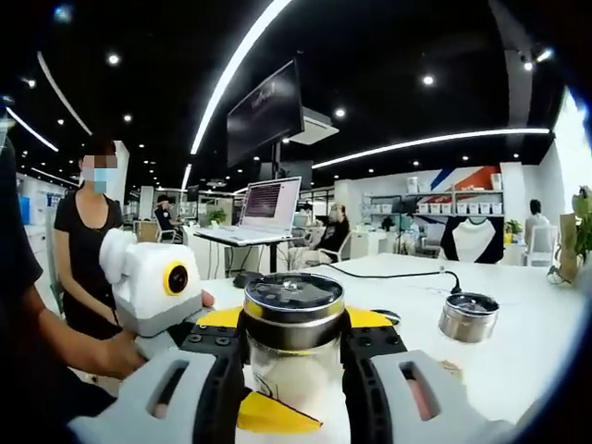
Is the camera closer to pixel <433, 195> than to pixel <407, 213>? True or false?
=> false
So which is further, pixel <318, 162> or pixel <311, 111>?
=> pixel <318, 162>
Depth estimate for pixel <457, 213>, please. (in feet) Just the number.
=> 11.0
Work out how far pixel <318, 162> is from pixel <333, 92>. (in feet) Just the number.
=> 8.2
Pixel <333, 92> is less than 20 ft from camera, true? True or false?
=> true
How far apart, point to point, are pixel <407, 213> and pixel <433, 195> in feet? Just the number.
=> 5.2
